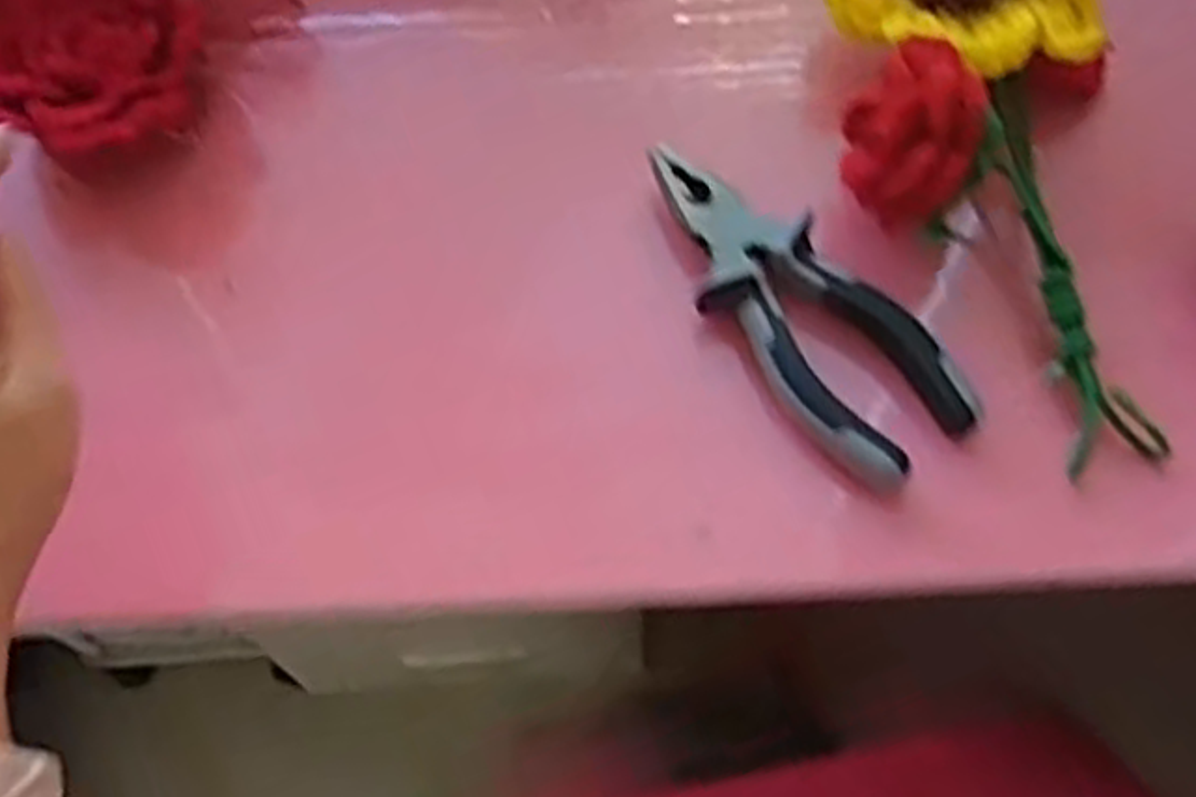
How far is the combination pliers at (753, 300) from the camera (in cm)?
44.4
